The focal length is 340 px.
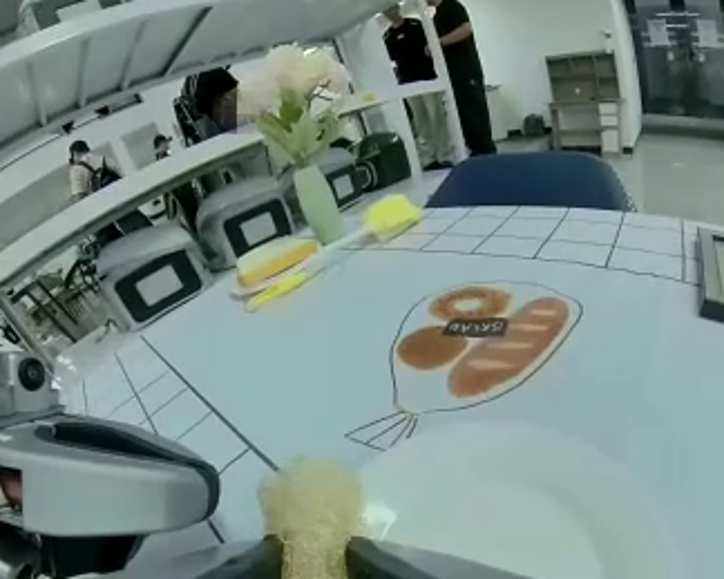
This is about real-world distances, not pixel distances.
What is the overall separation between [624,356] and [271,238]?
3.677 ft

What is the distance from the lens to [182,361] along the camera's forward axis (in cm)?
35.3

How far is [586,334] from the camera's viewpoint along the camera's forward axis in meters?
0.22

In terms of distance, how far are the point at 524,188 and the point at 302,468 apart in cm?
52.2

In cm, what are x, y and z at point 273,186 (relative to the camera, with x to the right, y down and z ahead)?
(-29.8, -36.6, 116.9)

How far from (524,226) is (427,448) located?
336mm

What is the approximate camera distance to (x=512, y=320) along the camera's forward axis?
25.2 cm

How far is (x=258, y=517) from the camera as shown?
5.93 inches

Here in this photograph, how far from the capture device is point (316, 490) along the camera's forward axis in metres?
0.10

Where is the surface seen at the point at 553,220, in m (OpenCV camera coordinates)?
(0.234, -0.092, 0.407)

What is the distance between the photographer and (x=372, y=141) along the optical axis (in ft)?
5.51

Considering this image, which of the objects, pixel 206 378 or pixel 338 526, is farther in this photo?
pixel 206 378

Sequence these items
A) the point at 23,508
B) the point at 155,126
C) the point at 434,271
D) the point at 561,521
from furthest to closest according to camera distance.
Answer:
the point at 155,126, the point at 434,271, the point at 561,521, the point at 23,508

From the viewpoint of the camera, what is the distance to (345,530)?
8.6 centimetres

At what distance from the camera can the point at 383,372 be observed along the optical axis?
238mm

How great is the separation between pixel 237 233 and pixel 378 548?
112.8 cm

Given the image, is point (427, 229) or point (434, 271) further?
point (427, 229)

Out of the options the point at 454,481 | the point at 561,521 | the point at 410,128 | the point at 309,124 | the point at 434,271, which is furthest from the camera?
the point at 410,128

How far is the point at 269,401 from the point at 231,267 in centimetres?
95.2

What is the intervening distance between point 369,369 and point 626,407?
0.17 metres

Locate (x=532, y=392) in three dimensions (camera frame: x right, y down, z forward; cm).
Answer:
(10.3, 5.6, 18.6)

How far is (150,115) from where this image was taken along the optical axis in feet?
12.96

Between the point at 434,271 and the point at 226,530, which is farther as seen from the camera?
the point at 434,271
